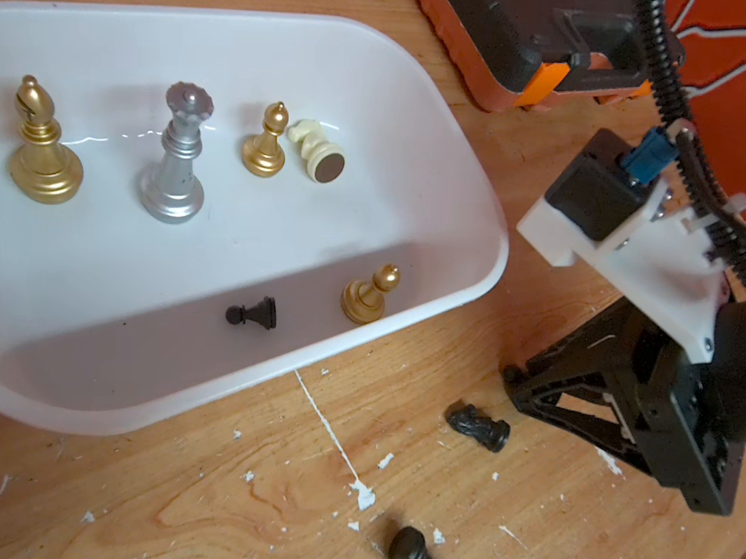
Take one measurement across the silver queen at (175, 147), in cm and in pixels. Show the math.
Actual size ≈ 6.6 cm
Opposite edges: (168, 223), (182, 82)
Size in pixels = √((182 − 168)² + (223 − 82)²) = 142 px
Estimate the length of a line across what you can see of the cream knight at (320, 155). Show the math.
Actual size ≈ 4.3 cm
Opposite edges: (301, 119), (333, 179)
Size in pixels = √((333 − 301)² + (179 − 119)²) = 68 px
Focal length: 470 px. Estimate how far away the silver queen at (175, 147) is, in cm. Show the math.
Distance from the camera = focal length × actual size / size in pixels = 470 × 6.6 / 142 = 21.8 cm
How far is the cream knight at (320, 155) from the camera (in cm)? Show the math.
Distance from the camera = focal length × actual size / size in pixels = 470 × 4.3 / 68 = 29.7 cm
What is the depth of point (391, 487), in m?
0.235
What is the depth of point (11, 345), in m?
0.192
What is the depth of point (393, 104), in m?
0.282
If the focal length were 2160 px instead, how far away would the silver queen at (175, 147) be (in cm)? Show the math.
Distance from the camera = focal length × actual size / size in pixels = 2160 × 6.6 / 142 = 100.4 cm
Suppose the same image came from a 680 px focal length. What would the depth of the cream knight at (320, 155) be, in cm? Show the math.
Distance from the camera = focal length × actual size / size in pixels = 680 × 4.3 / 68 = 43.0 cm
